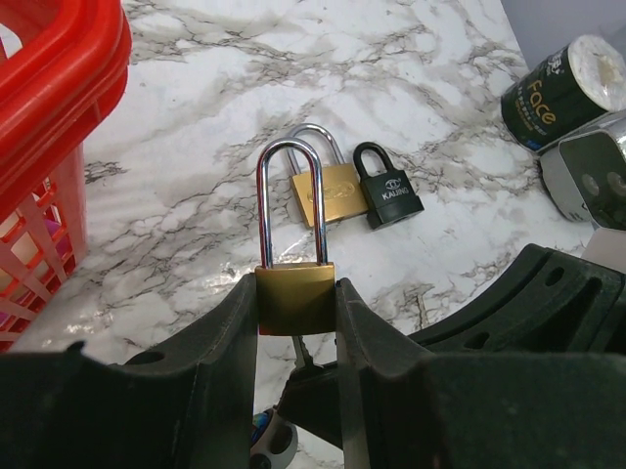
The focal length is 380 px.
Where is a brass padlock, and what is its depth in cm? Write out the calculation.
Position in the image: (294, 292)
Endpoints: (260, 237), (325, 236)
Size in the image = √((325 − 260)² + (237 − 236)²) = 65 px
Actual size ≈ 2.4 cm
Distance from the camera = focal length × actual size / size in the image = 380 × 2.4 / 65 = 14.0 cm
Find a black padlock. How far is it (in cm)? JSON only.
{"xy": [392, 199], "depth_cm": 37.0}
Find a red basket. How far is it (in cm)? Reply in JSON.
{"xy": [64, 82], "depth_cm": 7.6}
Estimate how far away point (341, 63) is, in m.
0.422
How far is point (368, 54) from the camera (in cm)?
44.0
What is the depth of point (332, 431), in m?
0.148
